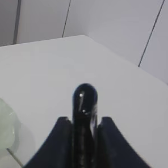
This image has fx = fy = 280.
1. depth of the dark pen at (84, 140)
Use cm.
About 10.1 centimeters.
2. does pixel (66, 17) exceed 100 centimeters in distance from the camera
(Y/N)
Y.
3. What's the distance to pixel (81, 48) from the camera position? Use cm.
Approximately 108.0 centimeters.
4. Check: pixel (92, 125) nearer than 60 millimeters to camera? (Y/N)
N.
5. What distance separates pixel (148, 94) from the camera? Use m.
About 0.886 meters from the camera.
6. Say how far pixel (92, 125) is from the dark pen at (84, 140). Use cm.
I'd say 0.6 centimeters.
